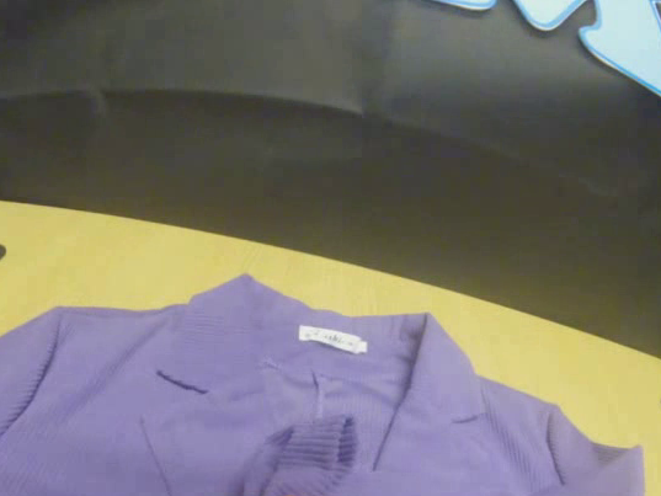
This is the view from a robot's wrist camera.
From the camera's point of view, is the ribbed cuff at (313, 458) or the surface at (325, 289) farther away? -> The surface at (325, 289).
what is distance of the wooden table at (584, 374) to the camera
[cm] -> 34.4 centimeters.
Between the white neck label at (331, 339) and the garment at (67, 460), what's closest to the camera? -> The garment.
